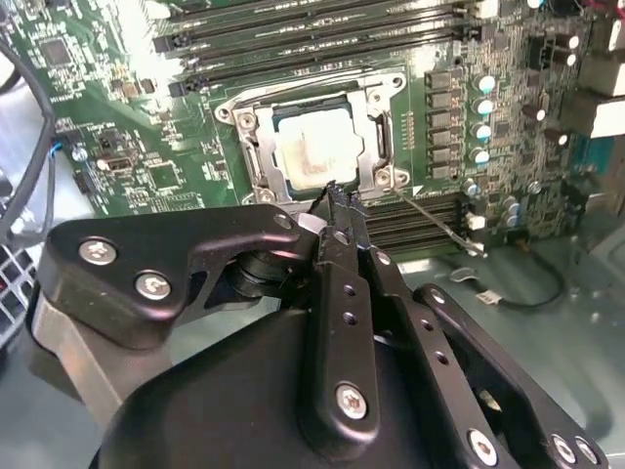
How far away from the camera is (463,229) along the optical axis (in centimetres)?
24.3

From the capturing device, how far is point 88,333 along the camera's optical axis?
2.61 inches

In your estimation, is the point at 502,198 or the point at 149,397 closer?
the point at 149,397

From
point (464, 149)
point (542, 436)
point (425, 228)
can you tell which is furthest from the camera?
point (425, 228)

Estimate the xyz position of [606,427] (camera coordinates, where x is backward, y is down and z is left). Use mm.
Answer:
(-158, 80, -122)

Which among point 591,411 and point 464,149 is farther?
point 464,149

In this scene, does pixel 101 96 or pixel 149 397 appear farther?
pixel 101 96

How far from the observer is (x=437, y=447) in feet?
0.214

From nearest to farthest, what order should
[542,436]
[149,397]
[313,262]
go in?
1. [149,397]
2. [542,436]
3. [313,262]

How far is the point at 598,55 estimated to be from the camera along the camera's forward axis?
0.190 meters

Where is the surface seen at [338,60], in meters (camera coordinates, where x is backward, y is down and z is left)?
(-0.196, -0.088, -0.014)

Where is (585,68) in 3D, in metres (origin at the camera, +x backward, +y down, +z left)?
(-0.197, -0.084, -0.142)

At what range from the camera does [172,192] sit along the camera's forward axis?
234mm

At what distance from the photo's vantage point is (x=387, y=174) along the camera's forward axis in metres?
0.225

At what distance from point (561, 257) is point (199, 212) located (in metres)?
0.236

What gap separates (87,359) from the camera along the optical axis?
0.065 meters

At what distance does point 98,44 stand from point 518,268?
0.269m

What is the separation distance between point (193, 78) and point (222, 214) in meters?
0.121

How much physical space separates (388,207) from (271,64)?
108mm

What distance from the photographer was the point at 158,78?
200 mm

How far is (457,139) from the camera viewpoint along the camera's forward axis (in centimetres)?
22.0

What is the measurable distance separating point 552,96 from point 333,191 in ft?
0.474

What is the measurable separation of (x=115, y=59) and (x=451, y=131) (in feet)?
0.597
